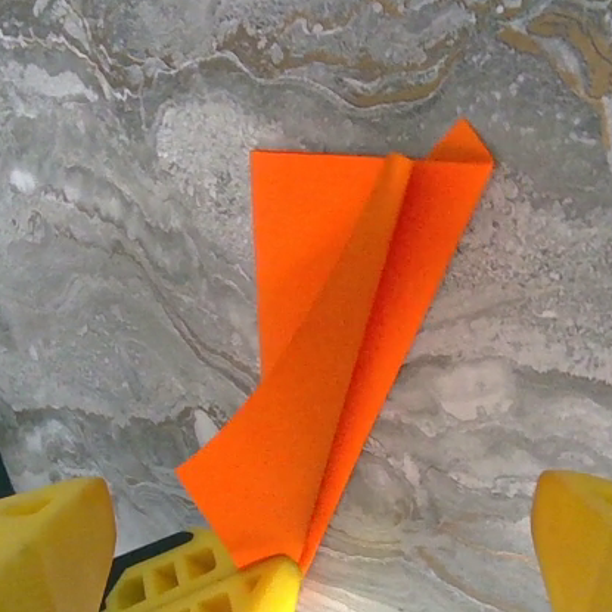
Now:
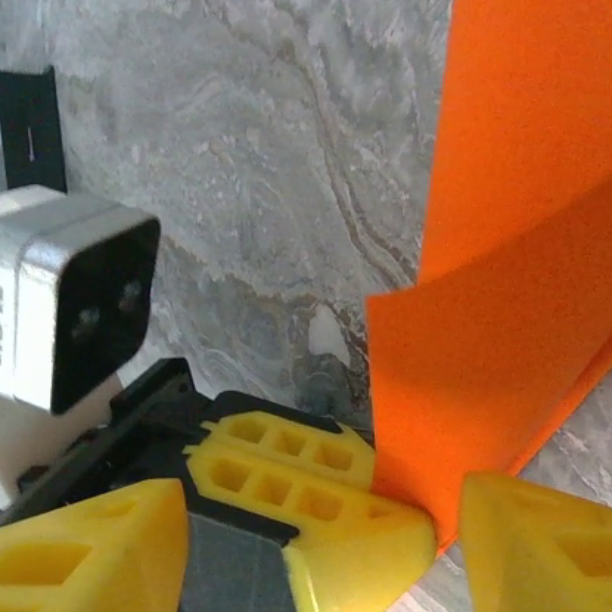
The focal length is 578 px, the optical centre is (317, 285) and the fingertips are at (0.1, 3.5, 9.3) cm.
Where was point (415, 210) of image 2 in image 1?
[224, 323]
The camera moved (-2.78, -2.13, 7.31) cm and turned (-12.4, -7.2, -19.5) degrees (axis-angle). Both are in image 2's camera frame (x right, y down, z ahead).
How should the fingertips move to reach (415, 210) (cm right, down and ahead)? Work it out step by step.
In image 1: (224, 323)
Lens distortion: small
With the camera's turn undone = (224, 323) rotated by (12.4, 7.2, 19.5) degrees = (309, 179)
Disparity in x = 309 - 415 = -106 px
Pixels from centre = 309 - 317 = -8 px
Depth = (focal length * move right - pixels from centre * move ahead) / disparity = (578 * (-2.78) - (-8) * 7.31) / (-106) = (-1606.84 - (-58.48)) / (-106) = -1548.36 / (-106) = 14.6 cm
Right of the camera = (x - centre x) * depth / focal length = (415 - 317) * 14.6 / 578 = 2.5 cm
Down from the camera = (y - centre y) * depth / focal length = (210 - 285) * 14.6 / 578 = -1.9 cm
Offset = (right, down, depth) - fingertips = (2.5, -1.9, 14.6) - (0.1, 3.5, 9.3) = (2.4, -5.4, 5.3) cm
If I closed now, would that point be between the fingertips? no
